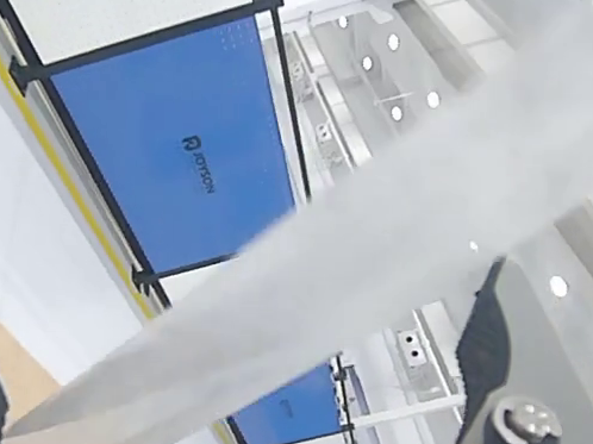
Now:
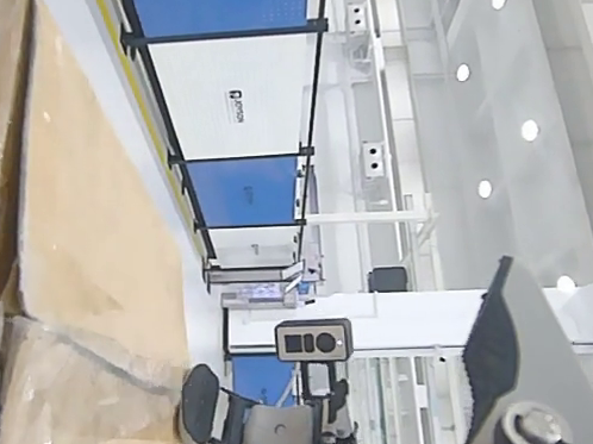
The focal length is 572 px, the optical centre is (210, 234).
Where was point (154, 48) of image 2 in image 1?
[165, 280]
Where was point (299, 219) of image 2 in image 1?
[346, 424]
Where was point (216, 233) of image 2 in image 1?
out of view
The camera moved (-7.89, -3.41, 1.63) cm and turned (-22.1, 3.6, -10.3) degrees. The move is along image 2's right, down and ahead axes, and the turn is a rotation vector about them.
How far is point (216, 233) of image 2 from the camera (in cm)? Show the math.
Match in image 1: out of view, so can't triangulate
Estimated depth ≈ 540.8 cm
